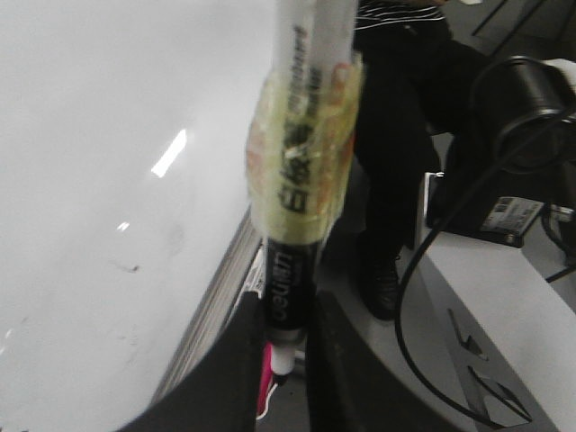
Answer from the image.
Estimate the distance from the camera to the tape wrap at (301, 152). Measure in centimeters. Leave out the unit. 8.0
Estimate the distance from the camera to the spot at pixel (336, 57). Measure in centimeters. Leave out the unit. 7.3
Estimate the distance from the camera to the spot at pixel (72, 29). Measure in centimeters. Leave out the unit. 24.5
